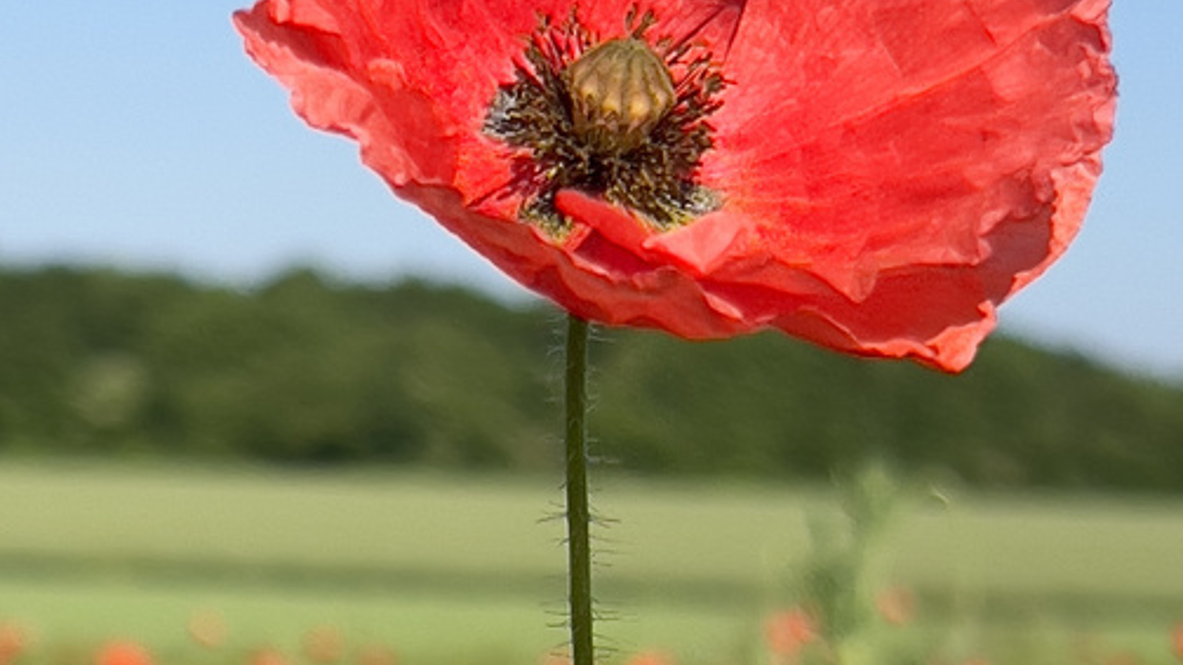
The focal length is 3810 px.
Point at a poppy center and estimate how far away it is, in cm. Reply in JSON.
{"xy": [607, 123], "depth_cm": 29.9}
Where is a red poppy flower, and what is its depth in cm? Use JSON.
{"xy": [680, 27], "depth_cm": 32.2}
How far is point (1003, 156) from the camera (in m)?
0.295
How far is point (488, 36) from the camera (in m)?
0.317
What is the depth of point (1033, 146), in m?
0.294
